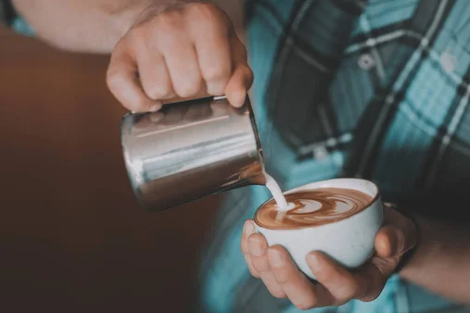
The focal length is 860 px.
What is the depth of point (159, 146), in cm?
64.7
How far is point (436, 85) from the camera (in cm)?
82.3
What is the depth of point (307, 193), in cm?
72.6
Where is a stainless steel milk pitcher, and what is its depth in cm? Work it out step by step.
Pixel: (191, 151)
Edges: (126, 162), (258, 140)
Span in the image = sqrt((258 - 126)^2 + (162 - 140)^2) = 134 px
Actual span ≈ 10.1 cm
Depth = focal length * actual span / span in the image = 860 * 10.1 / 134 = 64.8 cm
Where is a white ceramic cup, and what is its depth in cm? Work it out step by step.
Pixel: (335, 233)
Edges: (269, 244), (382, 212)
Span in the image = sqrt((382 - 269)^2 + (244 - 212)^2) = 117 px
Actual span ≈ 8.7 cm
Depth = focal length * actual span / span in the image = 860 * 8.7 / 117 = 63.9 cm
